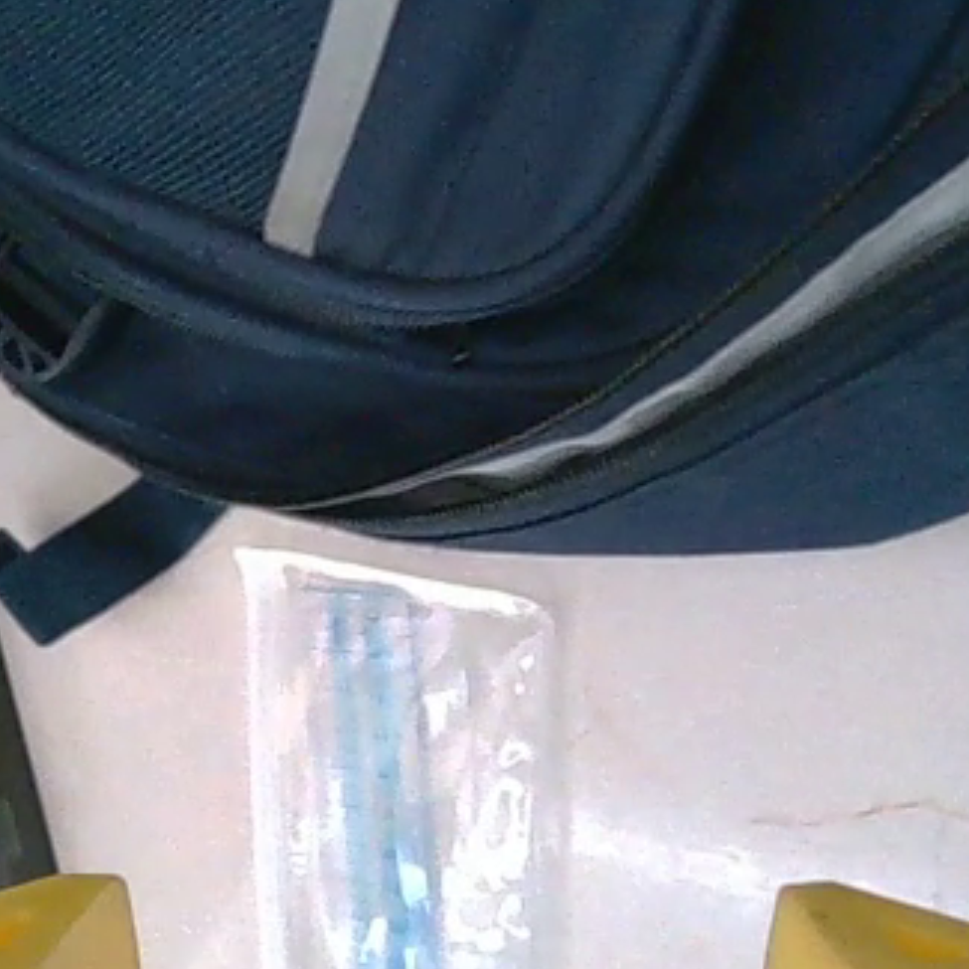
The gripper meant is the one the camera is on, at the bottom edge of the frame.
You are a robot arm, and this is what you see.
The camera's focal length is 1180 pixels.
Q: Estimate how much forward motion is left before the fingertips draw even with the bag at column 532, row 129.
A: Something like 4.3in.
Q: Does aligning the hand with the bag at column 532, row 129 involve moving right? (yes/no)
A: Yes.
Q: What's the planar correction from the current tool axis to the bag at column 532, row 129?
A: Move the gripper 0.5in right and 1.8in up.
